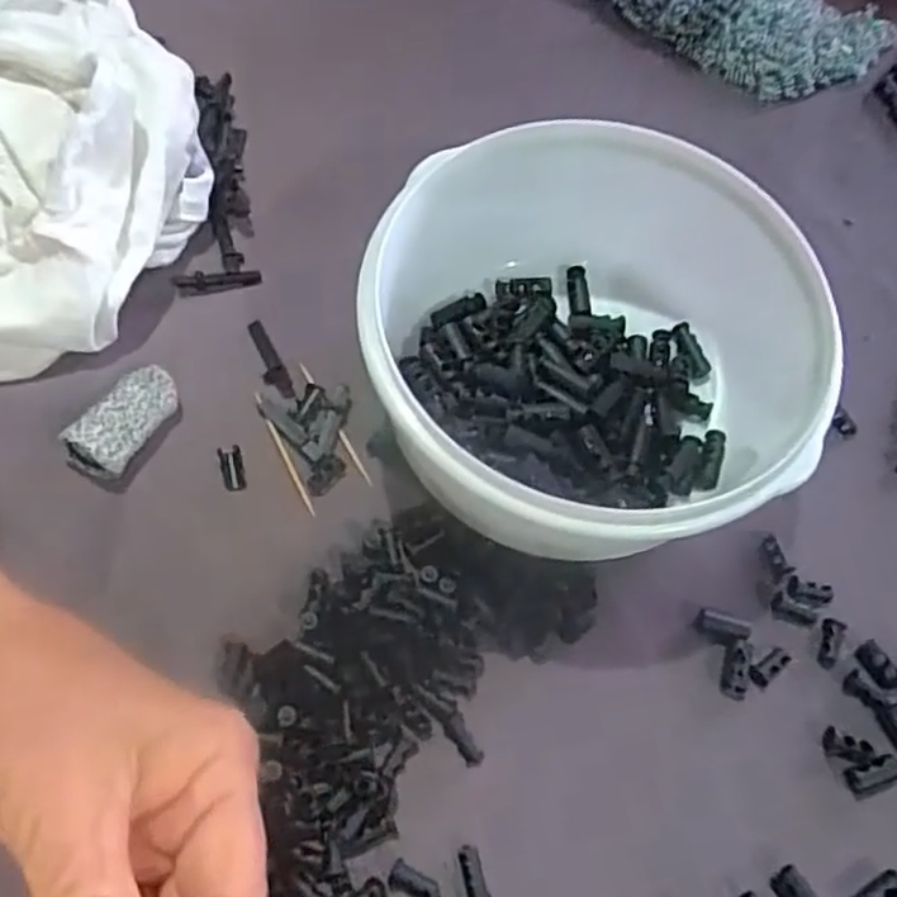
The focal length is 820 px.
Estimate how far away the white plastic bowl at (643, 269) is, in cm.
31.0
